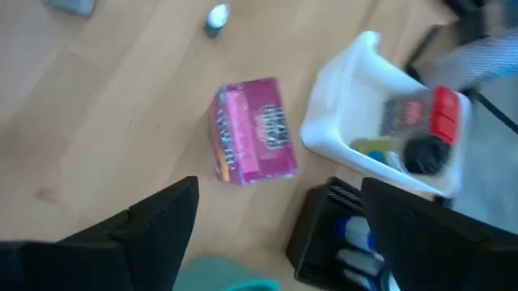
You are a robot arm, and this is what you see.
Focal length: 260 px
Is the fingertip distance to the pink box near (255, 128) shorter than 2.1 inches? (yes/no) no
